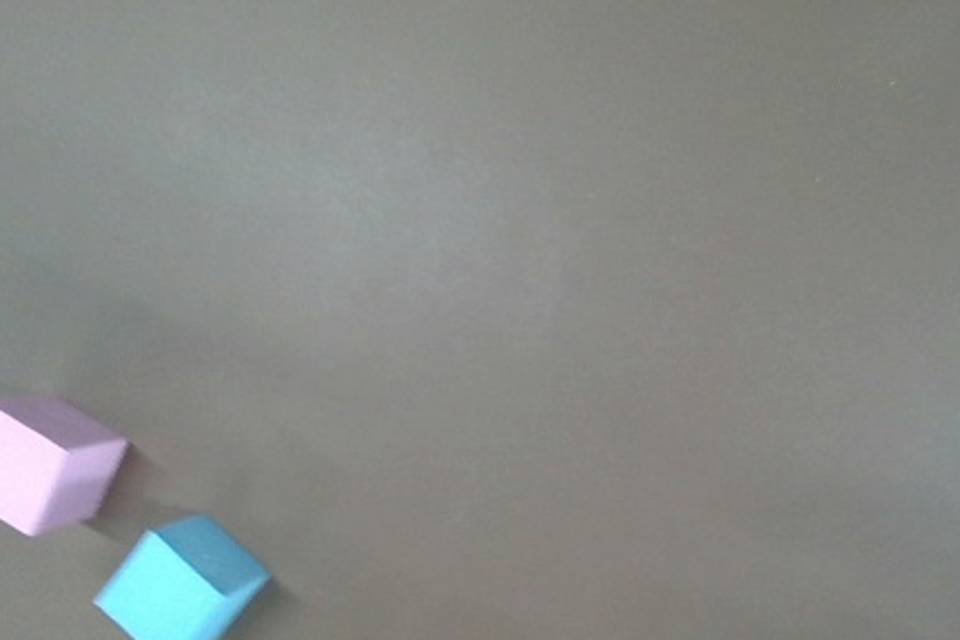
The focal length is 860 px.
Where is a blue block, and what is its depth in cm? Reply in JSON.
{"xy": [185, 583], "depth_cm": 49.9}
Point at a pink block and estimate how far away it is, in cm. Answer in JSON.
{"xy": [36, 461], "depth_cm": 50.4}
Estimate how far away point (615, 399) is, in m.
0.513
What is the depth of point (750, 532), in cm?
51.0
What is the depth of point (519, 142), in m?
0.507
